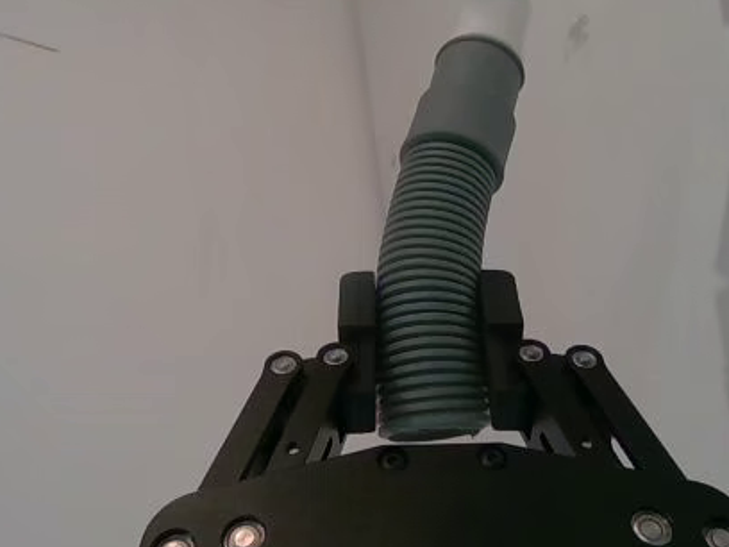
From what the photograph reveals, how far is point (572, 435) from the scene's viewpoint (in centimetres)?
13.3

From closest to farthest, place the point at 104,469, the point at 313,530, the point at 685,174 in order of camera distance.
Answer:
1. the point at 313,530
2. the point at 685,174
3. the point at 104,469

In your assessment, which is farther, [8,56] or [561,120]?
[8,56]

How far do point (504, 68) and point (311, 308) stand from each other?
0.437 m

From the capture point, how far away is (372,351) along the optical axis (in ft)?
0.507

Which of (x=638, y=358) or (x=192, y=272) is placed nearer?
(x=638, y=358)

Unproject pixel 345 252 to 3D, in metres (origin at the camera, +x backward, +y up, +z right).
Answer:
(-0.638, 0.019, -0.016)

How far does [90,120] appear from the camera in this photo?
2.013ft

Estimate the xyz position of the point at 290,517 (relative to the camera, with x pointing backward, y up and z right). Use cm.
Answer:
(-11.1, -3.7, -1.1)

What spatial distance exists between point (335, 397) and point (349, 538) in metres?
0.041

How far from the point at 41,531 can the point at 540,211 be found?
1.172ft

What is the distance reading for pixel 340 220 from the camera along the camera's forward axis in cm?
65.4

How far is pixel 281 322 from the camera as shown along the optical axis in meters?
0.580

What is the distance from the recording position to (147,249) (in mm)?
568

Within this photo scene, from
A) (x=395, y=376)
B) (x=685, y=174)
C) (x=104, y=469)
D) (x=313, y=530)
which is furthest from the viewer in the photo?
(x=104, y=469)

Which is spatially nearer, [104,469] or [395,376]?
[395,376]

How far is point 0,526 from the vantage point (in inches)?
17.62

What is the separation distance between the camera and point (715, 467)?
229mm

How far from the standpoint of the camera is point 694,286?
25.3cm

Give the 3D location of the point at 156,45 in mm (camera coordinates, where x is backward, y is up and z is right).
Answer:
(-682, 223, -203)

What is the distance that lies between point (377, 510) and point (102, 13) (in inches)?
27.10

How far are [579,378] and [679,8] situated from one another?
8.77 inches

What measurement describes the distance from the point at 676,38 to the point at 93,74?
52.4cm
